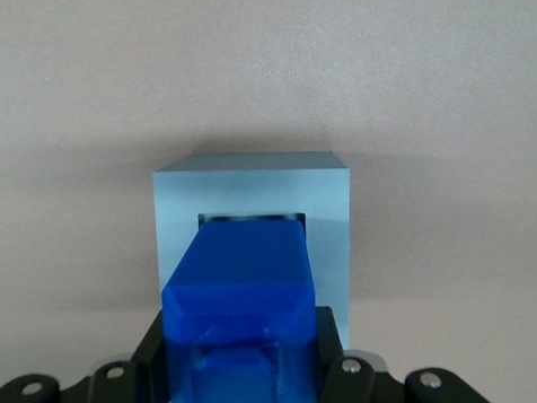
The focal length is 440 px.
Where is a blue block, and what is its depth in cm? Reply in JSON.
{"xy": [239, 300], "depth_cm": 13.1}
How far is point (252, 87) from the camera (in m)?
0.272
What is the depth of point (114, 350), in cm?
30.0
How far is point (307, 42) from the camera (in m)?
0.267
